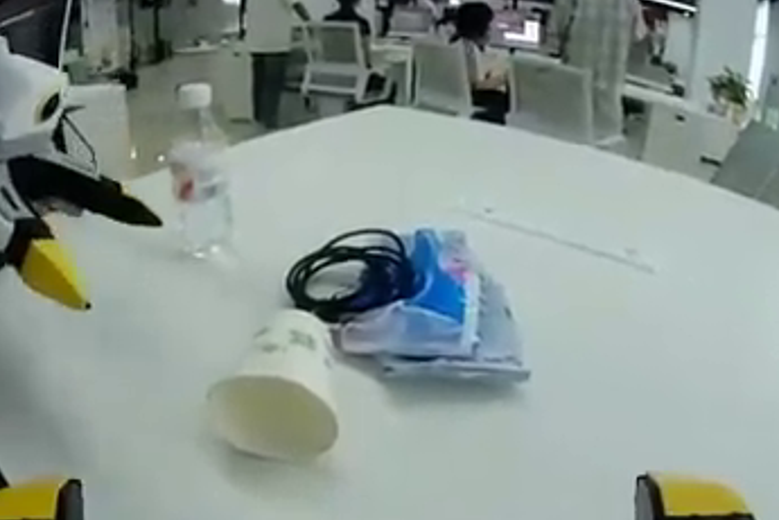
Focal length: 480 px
Operator: If the gripper were directly over the glossy blue plastic packet at (434, 306) but should be over the paper cup, which way should it shift to correct the error, right or left?
Options: left | right
Robot: left
Operator: If a printer prints this photo starting from its top edge, which of the paper cup or the glossy blue plastic packet at (434, 306) gets printed first?
Options: the glossy blue plastic packet | the paper cup
Robot: the glossy blue plastic packet
Operator: Would a block dropped immediately to the image-left of the glossy blue plastic packet at (434, 306) crowd the space between the glossy blue plastic packet at (434, 306) and the paper cup?
Options: yes | no
Robot: yes
Operator: Moving your eyes downward from the top of the picture, which do you hit first: the glossy blue plastic packet at (434, 306) or the paper cup?
Options: the glossy blue plastic packet | the paper cup
Robot: the glossy blue plastic packet
